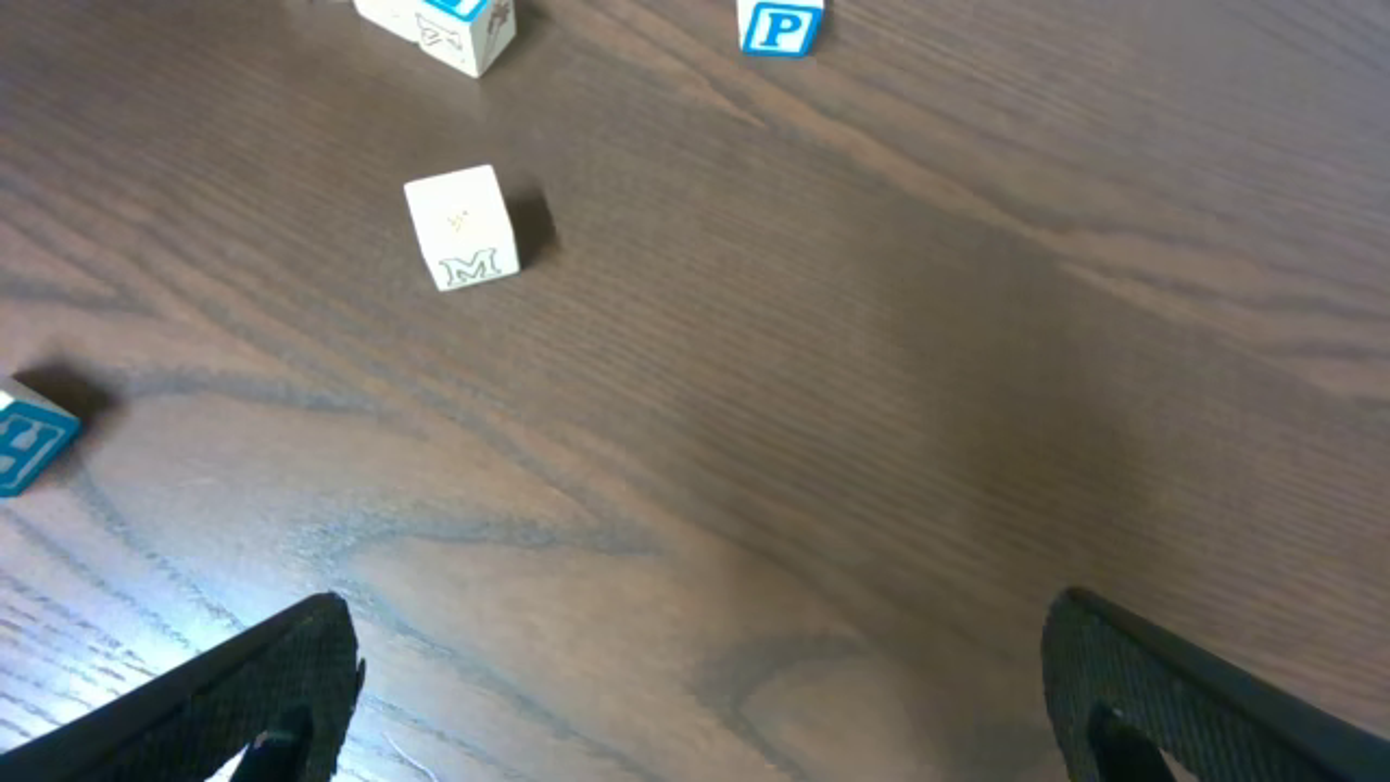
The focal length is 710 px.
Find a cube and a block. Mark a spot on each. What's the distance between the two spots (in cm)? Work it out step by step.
Cube: pixel (450, 31), depth ~ 26.9 cm
Block: pixel (457, 203), depth ~ 23.9 cm
Gap across the image ~ 7.5 cm
Depth gap = 26.9 - 23.9 = 3.0 cm
Straight-line distance = sqrt(gap across the image**2 + depth gap**2) = sqrt(7.5**2 + 3.0**2) = 8.1 cm
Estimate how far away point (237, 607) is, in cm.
22.1
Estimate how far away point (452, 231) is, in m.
0.238
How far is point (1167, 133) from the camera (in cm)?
33.5
